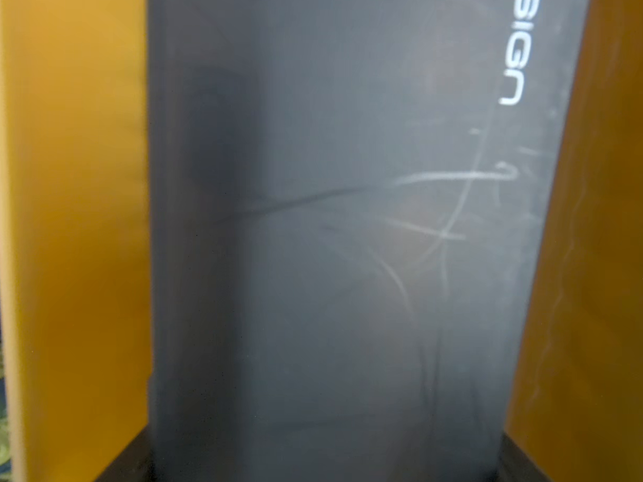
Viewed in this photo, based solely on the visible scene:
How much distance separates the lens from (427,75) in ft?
0.18

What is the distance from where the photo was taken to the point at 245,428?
6.5 cm

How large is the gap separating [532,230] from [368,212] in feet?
0.09

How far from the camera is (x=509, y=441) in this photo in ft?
0.23

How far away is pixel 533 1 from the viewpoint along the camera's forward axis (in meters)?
0.05

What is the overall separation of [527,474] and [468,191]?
0.05 metres

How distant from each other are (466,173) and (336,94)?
0.95 inches

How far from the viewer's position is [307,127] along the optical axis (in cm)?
5.5

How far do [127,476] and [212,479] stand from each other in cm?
1.4

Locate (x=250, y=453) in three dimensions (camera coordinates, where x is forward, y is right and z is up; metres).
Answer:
(0.066, -0.013, -0.036)

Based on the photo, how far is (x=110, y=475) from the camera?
0.210 ft

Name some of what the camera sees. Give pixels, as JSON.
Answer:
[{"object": "matte black case", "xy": [327, 237]}]

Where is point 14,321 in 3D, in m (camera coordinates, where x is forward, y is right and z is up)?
(0.069, -0.058, -0.014)

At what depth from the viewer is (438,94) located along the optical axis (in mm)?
54

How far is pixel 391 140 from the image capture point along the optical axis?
0.182 ft
